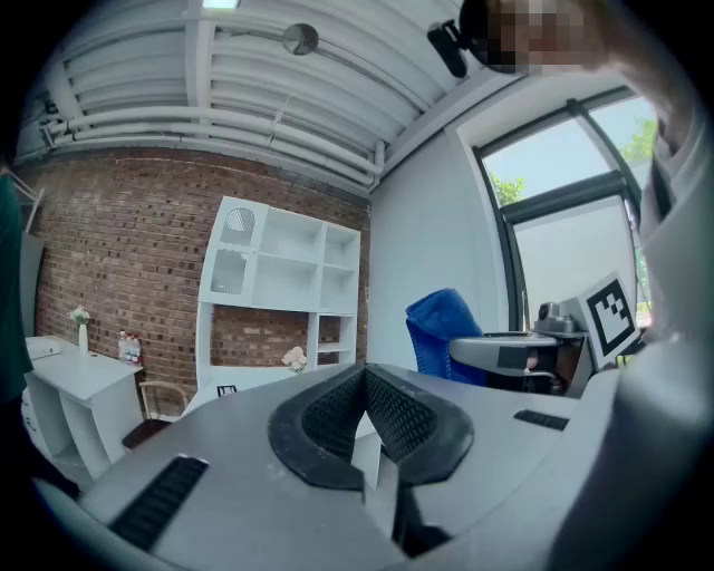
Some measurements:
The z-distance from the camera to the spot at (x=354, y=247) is 1.29 m.
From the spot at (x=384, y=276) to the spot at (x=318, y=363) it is 0.91 m.
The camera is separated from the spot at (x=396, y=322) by 1.28 m.
